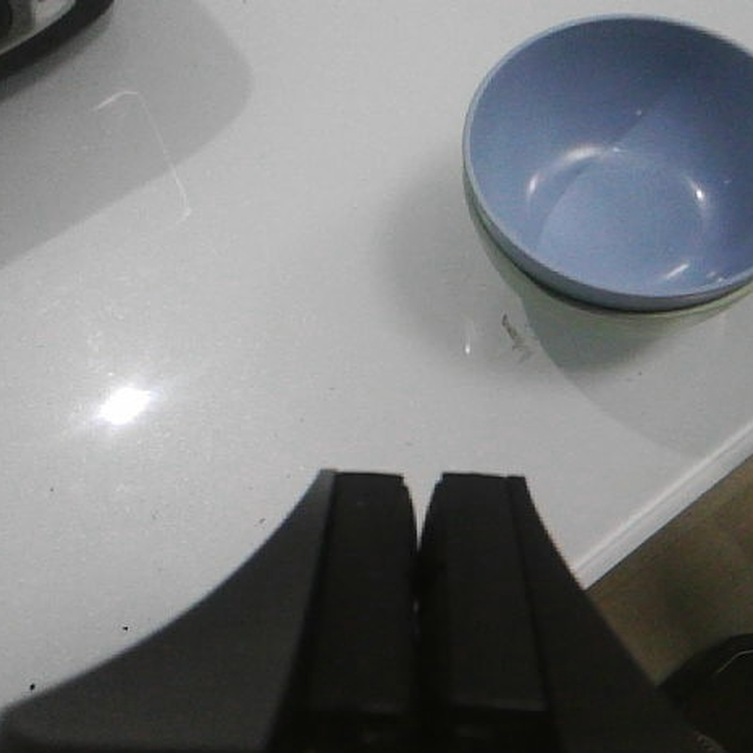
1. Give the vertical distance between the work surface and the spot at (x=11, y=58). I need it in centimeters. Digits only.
2.2
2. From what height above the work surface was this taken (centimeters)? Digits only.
31.1
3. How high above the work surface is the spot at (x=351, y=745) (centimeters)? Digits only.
23.2
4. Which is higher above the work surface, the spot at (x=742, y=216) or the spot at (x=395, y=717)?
spot at (x=395, y=717)
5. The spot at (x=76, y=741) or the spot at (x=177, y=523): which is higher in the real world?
spot at (x=76, y=741)
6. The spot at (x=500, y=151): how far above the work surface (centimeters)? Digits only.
4.6
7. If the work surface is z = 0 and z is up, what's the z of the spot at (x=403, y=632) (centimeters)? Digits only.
22.6
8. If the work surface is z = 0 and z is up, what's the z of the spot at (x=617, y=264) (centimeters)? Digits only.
1.7
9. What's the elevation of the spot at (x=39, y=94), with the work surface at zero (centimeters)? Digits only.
0.0
